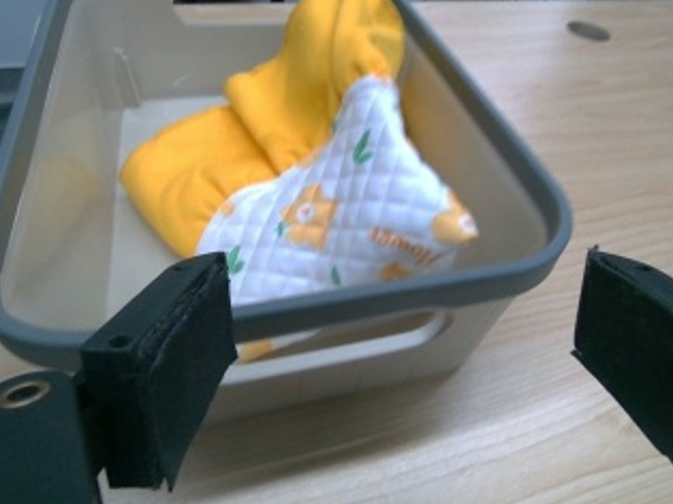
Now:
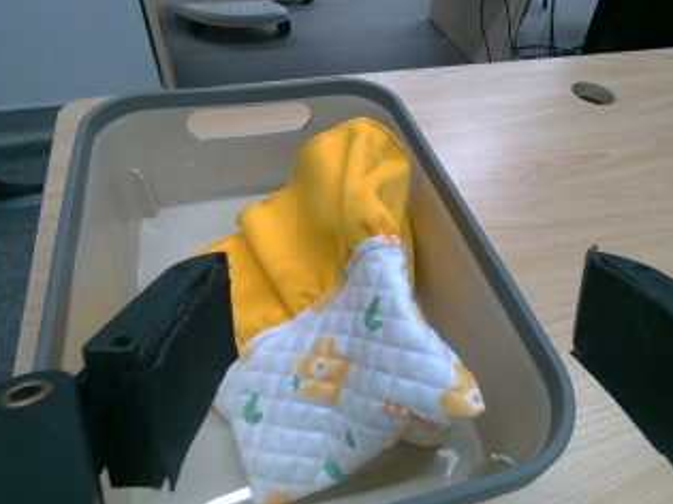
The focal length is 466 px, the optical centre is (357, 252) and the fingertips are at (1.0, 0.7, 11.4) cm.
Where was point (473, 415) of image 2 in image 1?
[465, 239]
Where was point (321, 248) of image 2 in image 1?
[311, 111]
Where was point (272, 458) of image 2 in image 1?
[253, 302]
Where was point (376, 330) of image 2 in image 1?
[366, 162]
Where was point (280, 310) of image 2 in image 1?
[266, 169]
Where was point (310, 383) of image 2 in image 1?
[295, 228]
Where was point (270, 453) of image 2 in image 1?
[251, 298]
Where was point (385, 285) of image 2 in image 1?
[376, 117]
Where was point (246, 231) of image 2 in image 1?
[233, 101]
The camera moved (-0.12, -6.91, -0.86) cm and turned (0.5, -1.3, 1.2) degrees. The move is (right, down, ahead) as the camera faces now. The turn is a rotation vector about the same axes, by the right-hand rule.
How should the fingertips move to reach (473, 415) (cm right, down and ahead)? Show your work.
Same point in image 1: (465, 239)
Lens distortion: small
Corrected for the turn = (465, 239) rotated by (-0.5, 1.3, -1.2) degrees = (476, 241)
Disparity in y = 241 − 415 = -174 px
Pixels from centre = 241 − 252 = -11 px
Depth = (focal length × move down − pixels from centre × move ahead) ÷ disparity = (466 × (-6.91) − (-11) × (-0.86)) ÷ (-174) = (-3220.06 − 9.46) ÷ (-174) = -3229.52 ÷ (-174) = 18.6 cm
Right of the camera = (x − centre x) × depth ÷ focal length = (473 − 357) × 18.6 ÷ 466 = 4.6 cm
Down from the camera = (y − centre y) × depth ÷ focal length = (415 − 252) × 18.6 ÷ 466 = 6.5 cm
From the fingertips = (right, down, depth) − fingertips = (4.6, 6.5, 18.6) − (1.0, 0.7, 11.4) = (3.6, 5.8, 7.2) cm
Is that point where the fingertips would close? no
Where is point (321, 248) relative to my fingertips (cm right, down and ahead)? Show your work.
Same point in image 1: (311, 111)
Lens distortion: small
Corrected for the turn = (311, 111) rotated by (-0.5, 1.3, -1.2) degrees = (319, 117)
Disparity in y = 117 − 248 = -131 px
Pixels from centre = 117 − 252 = -135 px
Depth = (focal length × move down − pixels from centre × move ahead) ÷ disparity = (466 × (-6.91) − (-135) × (-0.86)) ÷ (-131) = (-3220.06 − 116.1) ÷ (-131) = -3336.16 ÷ (-131) = 25.5 cm
Right of the camera = (x − centre x) × depth ÷ focal length = (321 − 357) × 25.5 ÷ 466 = -2.0 cm
Down from the camera = (y − centre y) × depth ÷ focal length = (248 − 252) × 25.5 ÷ 466 = -0.2 cm
From the fingertips = (right, down, depth) − fingertips = (-2.0, -0.2, 25.5) − (1.0, 0.7, 11.4) = (-3.0, -0.9, 14.1) cm
Is that point where the fingertips would close? no
